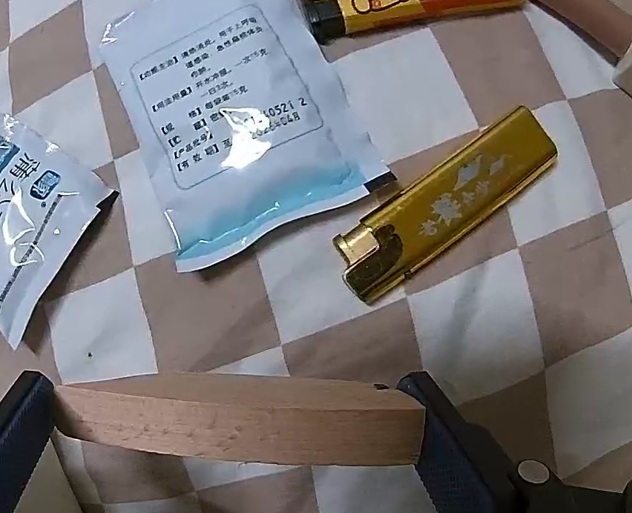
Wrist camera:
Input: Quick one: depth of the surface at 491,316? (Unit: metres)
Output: 0.132 metres
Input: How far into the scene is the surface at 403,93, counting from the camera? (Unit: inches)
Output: 5.4 inches
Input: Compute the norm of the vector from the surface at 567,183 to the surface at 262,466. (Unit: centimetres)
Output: 13.3 centimetres
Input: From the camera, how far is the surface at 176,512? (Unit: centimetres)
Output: 13.3 centimetres
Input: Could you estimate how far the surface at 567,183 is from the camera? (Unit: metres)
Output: 0.133 metres
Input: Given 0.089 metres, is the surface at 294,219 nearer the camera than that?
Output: nope
